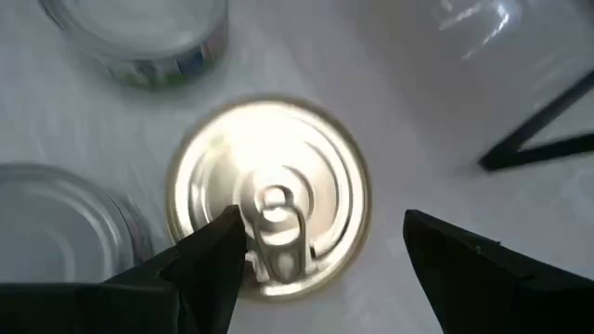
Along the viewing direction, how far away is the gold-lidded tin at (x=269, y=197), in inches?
4.9 inches
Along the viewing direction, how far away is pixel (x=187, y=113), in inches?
6.7 inches
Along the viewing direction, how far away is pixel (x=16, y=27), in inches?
6.4 inches
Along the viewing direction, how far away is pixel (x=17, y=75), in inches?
6.2 inches
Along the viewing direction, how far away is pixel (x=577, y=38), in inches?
9.5 inches
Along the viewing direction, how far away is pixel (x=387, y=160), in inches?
7.4 inches
